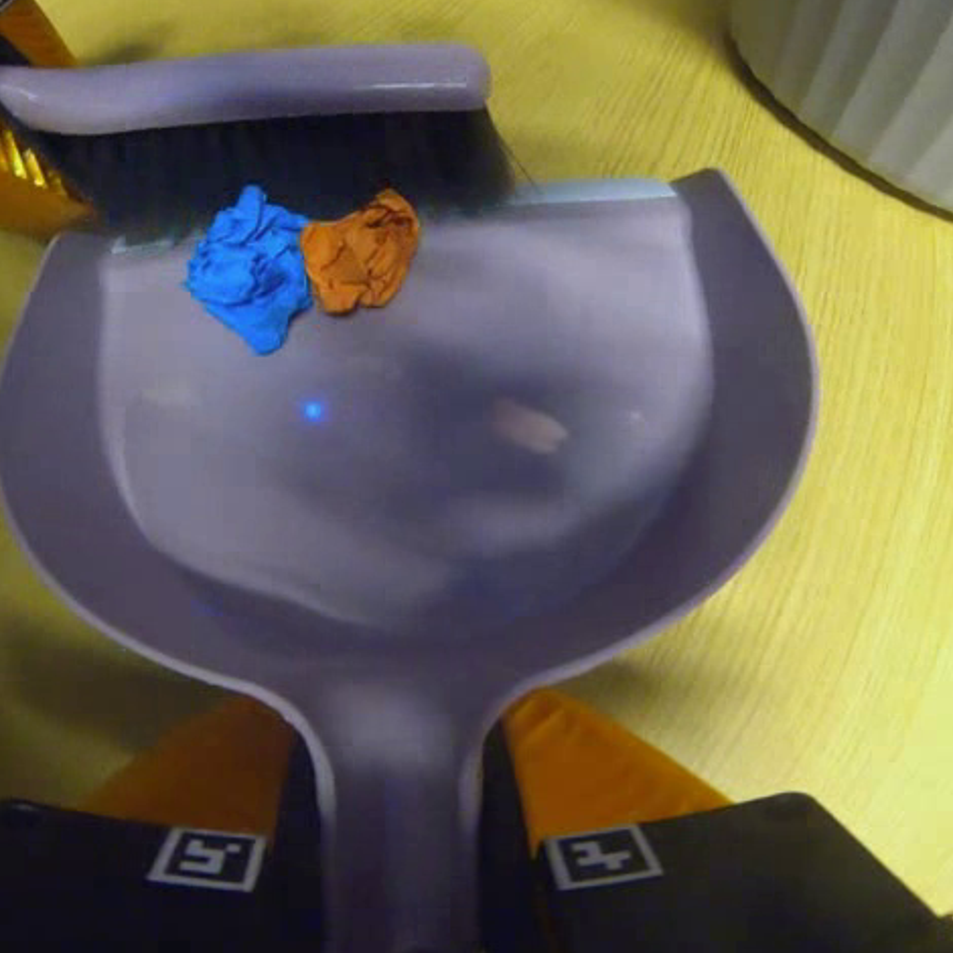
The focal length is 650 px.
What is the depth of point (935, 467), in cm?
13.1
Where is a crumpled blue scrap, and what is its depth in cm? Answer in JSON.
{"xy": [248, 266], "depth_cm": 16.5}
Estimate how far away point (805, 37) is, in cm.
15.0
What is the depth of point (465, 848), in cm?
7.4
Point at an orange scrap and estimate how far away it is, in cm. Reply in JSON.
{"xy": [361, 248], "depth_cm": 16.7}
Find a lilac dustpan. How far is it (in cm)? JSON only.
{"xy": [406, 455], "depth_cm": 15.6}
